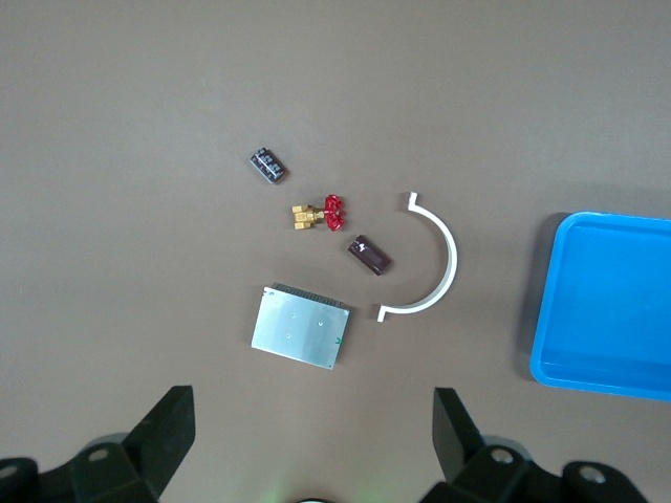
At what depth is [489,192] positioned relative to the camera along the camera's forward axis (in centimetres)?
59.1

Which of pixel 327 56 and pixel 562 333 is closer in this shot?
pixel 327 56

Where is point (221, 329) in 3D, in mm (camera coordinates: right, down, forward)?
(-189, 119, 655)

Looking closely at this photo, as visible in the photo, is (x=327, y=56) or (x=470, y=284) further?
(x=470, y=284)

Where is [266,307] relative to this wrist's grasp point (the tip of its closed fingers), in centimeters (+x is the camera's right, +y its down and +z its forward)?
(-9.7, 1.4, 44.0)

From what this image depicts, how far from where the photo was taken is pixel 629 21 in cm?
54.0

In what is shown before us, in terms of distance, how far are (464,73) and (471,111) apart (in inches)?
2.05

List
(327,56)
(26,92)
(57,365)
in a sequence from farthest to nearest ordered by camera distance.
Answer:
(57,365)
(26,92)
(327,56)

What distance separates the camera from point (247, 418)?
0.680m

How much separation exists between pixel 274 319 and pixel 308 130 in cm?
28.3

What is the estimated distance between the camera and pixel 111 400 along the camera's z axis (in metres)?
0.690

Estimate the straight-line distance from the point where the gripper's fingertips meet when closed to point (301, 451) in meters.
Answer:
0.587

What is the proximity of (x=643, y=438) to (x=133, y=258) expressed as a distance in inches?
33.81

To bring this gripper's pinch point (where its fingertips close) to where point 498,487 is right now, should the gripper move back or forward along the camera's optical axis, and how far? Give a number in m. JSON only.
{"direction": "back", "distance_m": 0.073}

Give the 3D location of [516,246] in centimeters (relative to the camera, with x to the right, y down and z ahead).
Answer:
(26.4, -1.4, 60.1)

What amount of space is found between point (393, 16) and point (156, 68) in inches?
13.75

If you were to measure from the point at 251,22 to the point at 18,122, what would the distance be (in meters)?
0.391

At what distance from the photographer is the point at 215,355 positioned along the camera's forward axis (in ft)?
2.178

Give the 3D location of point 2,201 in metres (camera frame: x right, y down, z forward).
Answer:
(-0.536, -0.086, 0.642)

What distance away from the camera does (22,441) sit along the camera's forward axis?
715 mm

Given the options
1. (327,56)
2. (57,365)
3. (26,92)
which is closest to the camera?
(327,56)

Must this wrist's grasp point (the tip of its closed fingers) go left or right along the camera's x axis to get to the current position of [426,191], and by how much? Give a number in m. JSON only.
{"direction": "right", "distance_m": 0.138}

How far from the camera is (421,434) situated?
0.664m

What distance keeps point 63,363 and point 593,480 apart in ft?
2.633

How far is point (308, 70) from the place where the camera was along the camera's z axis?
1.897 ft

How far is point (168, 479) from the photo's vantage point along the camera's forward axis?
0.419ft
